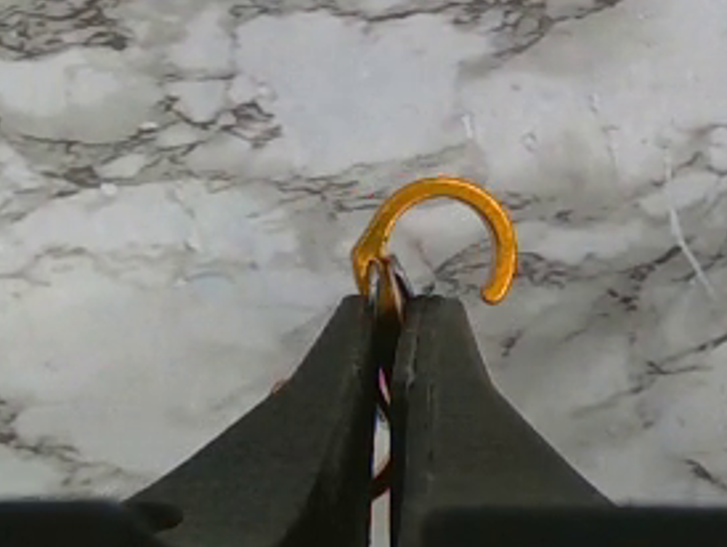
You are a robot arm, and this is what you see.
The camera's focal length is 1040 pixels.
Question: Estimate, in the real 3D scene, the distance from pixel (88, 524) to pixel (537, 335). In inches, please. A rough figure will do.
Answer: 9 in

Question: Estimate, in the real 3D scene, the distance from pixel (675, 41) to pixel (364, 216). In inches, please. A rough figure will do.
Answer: 4 in

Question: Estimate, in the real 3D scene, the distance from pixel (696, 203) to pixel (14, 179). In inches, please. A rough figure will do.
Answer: 7 in

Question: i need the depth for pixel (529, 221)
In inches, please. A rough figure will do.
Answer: 11 in

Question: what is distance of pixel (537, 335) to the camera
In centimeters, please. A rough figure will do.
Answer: 27 cm

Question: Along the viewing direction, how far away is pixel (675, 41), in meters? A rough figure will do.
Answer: 0.28 m

